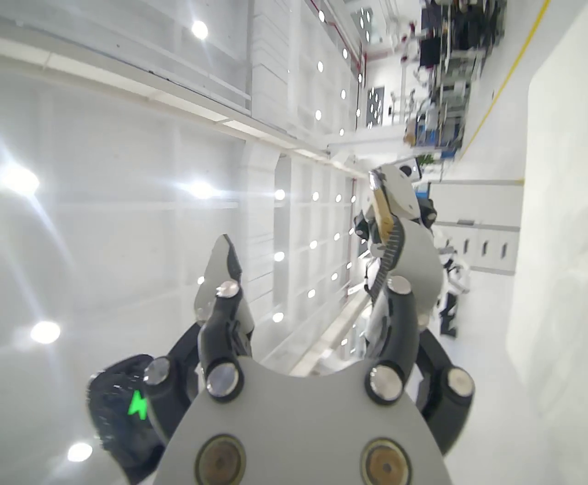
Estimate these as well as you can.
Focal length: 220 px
Distance of pixel (172, 56) from camera < 2 metres? Answer: No.
the depth at pixel (97, 230)? Tell me briefly. Answer: Somewhere near 2.65 metres.
Depth to pixel (300, 128), please. Tell me briefly. Answer: Close to 5.21 metres.
